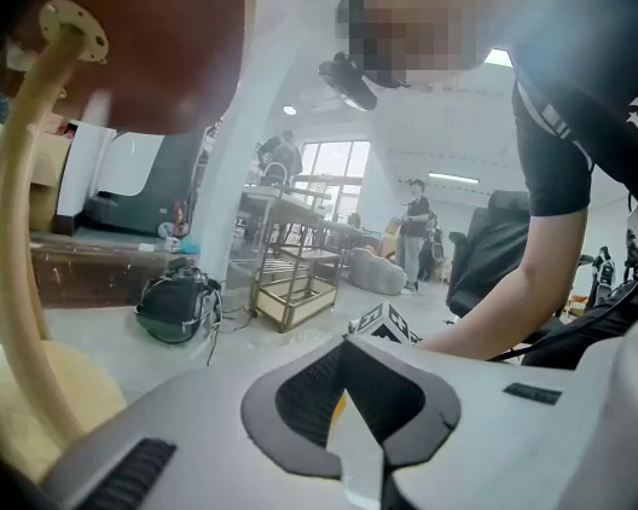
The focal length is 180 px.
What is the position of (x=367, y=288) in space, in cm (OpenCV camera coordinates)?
(62.7, 43.8, 230.3)

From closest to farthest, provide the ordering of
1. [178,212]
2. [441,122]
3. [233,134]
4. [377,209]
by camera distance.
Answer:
[233,134]
[178,212]
[441,122]
[377,209]

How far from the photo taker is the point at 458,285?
0.938 metres

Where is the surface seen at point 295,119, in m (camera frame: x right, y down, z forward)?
(-1.031, -5.077, 5.947)

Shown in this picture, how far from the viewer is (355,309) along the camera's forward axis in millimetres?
1622

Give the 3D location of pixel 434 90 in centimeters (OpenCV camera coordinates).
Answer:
(143.3, -217.7, 157.4)

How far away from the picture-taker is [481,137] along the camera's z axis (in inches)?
77.42

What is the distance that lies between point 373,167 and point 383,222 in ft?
6.055

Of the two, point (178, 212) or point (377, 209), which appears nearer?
point (178, 212)

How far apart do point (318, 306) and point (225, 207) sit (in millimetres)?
928

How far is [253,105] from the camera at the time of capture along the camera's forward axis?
1004 mm

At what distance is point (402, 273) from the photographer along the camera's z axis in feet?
7.295

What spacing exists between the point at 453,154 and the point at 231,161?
3.895 meters

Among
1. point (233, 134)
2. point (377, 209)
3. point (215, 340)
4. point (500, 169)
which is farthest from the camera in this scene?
point (377, 209)

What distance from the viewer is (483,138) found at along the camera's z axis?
1967 millimetres

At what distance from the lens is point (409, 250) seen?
7.993ft

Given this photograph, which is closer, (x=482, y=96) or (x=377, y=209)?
(x=482, y=96)

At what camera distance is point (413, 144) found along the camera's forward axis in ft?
9.747

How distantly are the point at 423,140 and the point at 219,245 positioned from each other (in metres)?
3.693

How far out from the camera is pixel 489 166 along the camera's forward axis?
255.0cm

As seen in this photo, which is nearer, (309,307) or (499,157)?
(309,307)

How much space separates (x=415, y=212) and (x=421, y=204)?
0.138m

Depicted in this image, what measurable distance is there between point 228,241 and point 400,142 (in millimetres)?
3612
